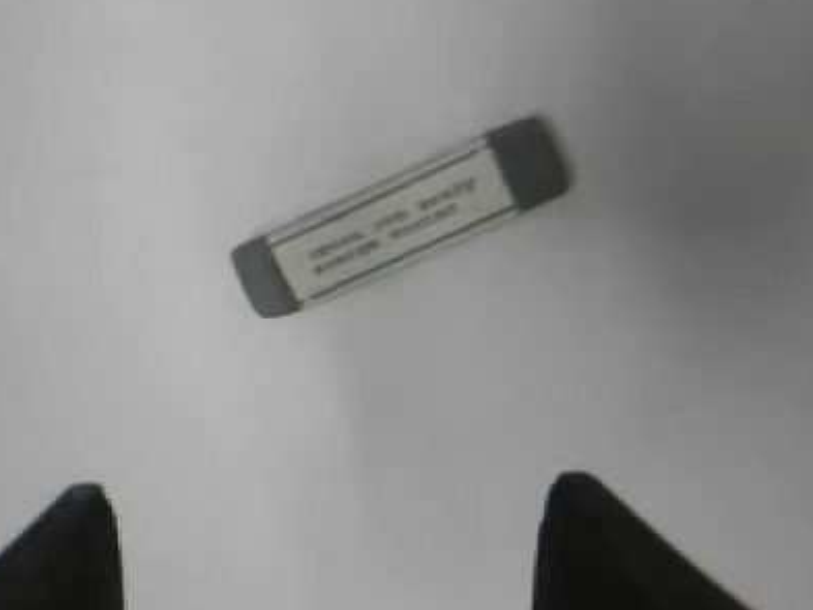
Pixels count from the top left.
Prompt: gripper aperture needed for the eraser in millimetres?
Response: 15 mm.

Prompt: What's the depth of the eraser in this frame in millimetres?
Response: 180 mm.

